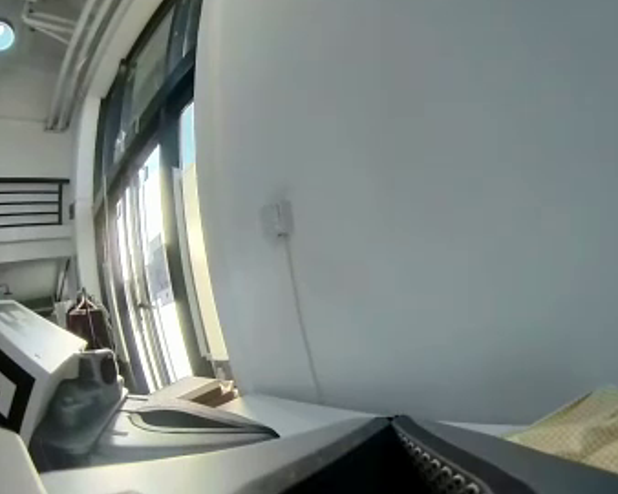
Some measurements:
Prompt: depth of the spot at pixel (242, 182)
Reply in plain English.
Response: It's roughly 0.900m from the lens.

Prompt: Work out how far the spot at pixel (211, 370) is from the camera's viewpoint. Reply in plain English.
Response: 1.758m.

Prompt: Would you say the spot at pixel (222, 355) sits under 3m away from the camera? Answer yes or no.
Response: yes

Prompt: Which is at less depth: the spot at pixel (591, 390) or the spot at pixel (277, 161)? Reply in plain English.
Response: The spot at pixel (591, 390) is closer to the camera.

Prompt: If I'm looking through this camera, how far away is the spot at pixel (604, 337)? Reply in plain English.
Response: 0.279m.

